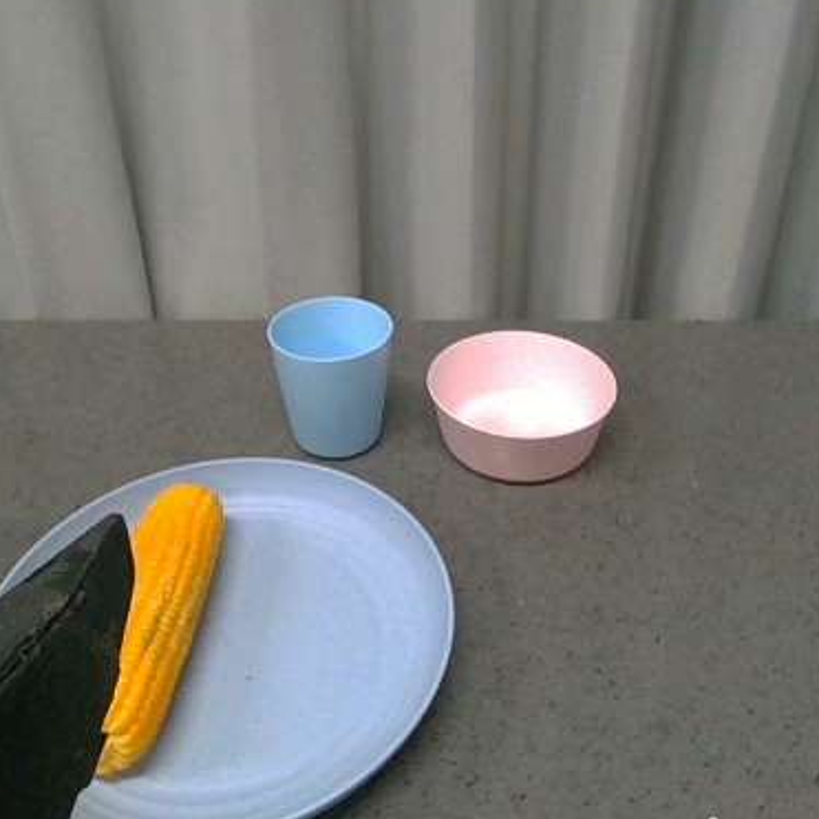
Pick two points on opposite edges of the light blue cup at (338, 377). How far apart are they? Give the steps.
True size ≈ 6.4 cm
Endpoints: (279, 377), (385, 377)
Size in the image = 385 − 279 = 106 px
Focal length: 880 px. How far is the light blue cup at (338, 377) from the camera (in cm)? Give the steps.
Distance = focal length × true size ÷ size in the image = 880 × 6.4 ÷ 106 = 53.1 cm
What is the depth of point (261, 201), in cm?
65.8
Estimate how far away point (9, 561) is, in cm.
48.5
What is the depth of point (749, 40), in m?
0.613
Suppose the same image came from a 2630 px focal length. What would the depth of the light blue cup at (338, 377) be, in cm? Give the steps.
Distance = focal length × true size ÷ size in the image = 2630 × 6.4 ÷ 106 = 158.8 cm
